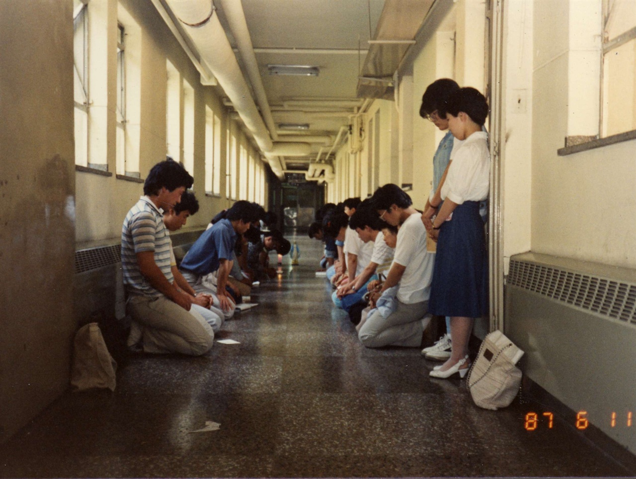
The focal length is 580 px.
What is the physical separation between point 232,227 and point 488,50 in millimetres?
2834

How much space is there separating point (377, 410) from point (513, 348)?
742mm

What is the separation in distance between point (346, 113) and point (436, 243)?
1033 centimetres

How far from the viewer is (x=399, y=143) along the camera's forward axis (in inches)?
329

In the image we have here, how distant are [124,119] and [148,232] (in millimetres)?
2763

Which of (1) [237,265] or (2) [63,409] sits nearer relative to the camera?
(2) [63,409]

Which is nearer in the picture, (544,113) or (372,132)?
(544,113)

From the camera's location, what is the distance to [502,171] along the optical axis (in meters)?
3.25

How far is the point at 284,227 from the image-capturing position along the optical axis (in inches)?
1334

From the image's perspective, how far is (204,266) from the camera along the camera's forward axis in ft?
17.5

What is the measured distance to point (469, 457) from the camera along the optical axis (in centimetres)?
230

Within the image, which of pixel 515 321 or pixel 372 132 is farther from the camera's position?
pixel 372 132

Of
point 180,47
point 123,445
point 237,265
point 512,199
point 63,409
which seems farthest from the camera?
point 180,47

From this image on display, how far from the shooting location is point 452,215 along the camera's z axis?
3348 mm

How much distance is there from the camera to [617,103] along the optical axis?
2.83m

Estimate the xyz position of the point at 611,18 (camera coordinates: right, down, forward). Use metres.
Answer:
(1.45, -1.09, 2.85)

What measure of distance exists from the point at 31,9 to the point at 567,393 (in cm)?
292

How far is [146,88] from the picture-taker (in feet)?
20.7

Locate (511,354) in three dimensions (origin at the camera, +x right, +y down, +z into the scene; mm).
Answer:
(957, 568, 2867)

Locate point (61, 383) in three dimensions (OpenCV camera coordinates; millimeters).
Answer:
(-1338, 753, 3018)

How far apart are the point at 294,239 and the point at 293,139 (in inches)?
208

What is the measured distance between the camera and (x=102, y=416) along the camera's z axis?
2.75 m

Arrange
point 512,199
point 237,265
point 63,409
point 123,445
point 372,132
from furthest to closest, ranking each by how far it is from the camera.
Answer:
1. point 372,132
2. point 237,265
3. point 512,199
4. point 63,409
5. point 123,445
